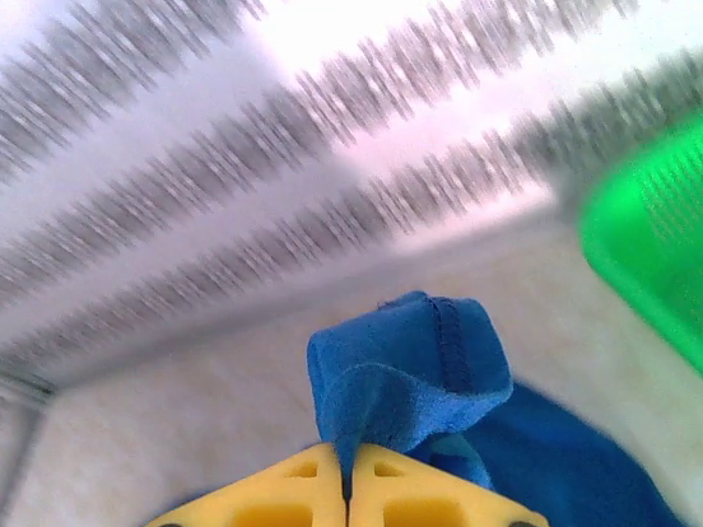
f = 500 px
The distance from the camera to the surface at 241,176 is 50.6 centimetres.
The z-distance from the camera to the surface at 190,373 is 66.2 centimetres.
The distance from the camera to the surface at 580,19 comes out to 38.5 centimetres.
